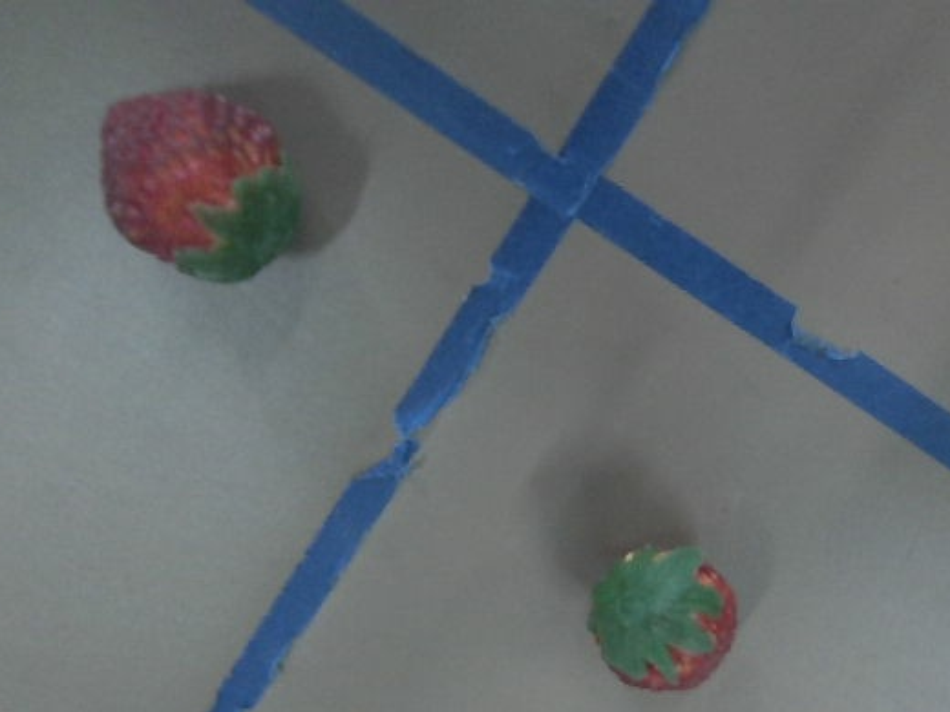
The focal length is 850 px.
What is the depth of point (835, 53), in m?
0.159
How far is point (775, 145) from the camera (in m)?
0.164
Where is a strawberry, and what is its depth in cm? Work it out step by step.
Location: (196, 178)
Edge pixels: (200, 92), (200, 276)
Apparent size = 276 - 92 = 184 px
Real size: about 3.1 cm
Distance from the camera = focal length * real size / apparent size = 850 * 3.1 / 184 = 14.3 cm
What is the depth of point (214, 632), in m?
0.201
